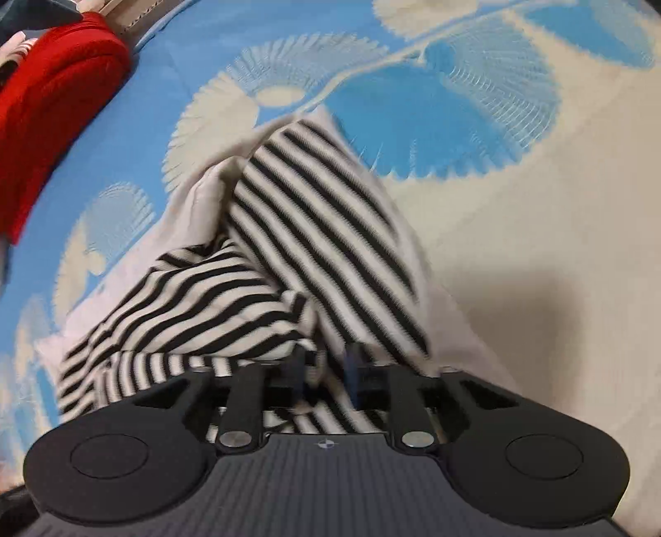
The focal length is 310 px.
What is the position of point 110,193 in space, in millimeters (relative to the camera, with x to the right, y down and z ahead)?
(-326, -127, 367)

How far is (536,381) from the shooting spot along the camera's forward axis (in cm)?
15.6

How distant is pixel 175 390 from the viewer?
7.7 centimetres

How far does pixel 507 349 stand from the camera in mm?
168

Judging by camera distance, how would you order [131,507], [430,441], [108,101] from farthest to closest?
[108,101], [430,441], [131,507]

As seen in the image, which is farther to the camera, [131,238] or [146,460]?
[131,238]

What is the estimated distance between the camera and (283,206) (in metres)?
0.206

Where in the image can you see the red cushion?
(54, 108)

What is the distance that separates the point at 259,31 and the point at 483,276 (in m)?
0.433

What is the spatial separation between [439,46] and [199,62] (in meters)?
0.354

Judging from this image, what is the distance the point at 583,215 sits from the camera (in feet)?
0.533

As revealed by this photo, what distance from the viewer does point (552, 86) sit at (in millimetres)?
183

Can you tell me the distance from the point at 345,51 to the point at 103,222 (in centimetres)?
39.1

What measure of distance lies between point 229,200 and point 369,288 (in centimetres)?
13.5

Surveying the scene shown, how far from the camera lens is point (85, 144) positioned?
0.469 metres

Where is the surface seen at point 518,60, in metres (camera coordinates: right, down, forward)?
(0.182, -0.208, 0.198)

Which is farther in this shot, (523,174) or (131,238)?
(131,238)

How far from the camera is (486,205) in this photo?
19.1cm
